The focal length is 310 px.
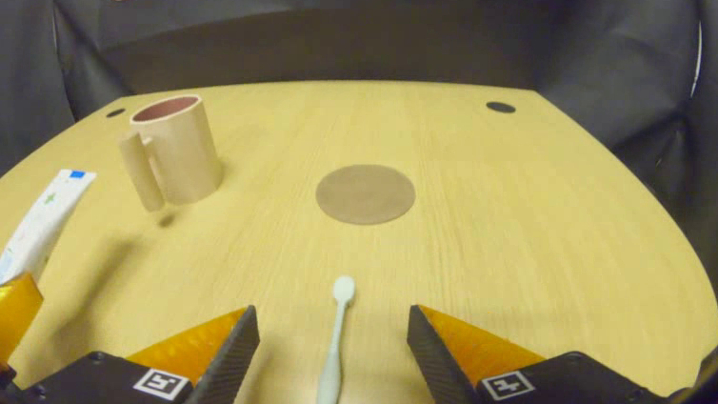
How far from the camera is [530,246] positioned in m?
0.226

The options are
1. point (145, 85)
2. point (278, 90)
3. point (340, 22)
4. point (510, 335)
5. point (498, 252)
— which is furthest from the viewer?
point (145, 85)

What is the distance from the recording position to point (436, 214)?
26.1 centimetres

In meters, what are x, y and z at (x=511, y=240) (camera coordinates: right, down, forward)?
(0.129, 0.039, 0.233)

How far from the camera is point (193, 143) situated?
0.798ft

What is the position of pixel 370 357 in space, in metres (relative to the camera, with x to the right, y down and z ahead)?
(0.009, 0.107, 0.161)

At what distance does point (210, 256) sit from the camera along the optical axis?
222 millimetres

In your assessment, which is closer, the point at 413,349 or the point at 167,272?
the point at 413,349

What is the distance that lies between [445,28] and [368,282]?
549mm

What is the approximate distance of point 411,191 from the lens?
28.8 cm

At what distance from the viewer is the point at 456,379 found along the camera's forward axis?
0.278 feet

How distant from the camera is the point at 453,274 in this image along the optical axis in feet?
0.688

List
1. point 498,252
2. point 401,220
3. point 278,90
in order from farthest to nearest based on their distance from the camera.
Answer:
point 278,90 → point 401,220 → point 498,252

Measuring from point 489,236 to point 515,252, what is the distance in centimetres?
2.7

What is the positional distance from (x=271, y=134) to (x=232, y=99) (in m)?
0.236

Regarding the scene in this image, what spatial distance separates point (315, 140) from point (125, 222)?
0.839ft

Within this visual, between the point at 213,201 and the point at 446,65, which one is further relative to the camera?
the point at 446,65

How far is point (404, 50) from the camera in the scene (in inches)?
21.30

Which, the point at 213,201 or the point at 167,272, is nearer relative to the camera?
the point at 167,272

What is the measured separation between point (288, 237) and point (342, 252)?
4.8 cm

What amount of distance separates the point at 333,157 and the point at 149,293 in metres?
0.249

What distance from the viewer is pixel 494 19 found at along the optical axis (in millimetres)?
446

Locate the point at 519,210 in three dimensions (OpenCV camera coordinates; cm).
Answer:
(15.4, 1.2, 26.3)
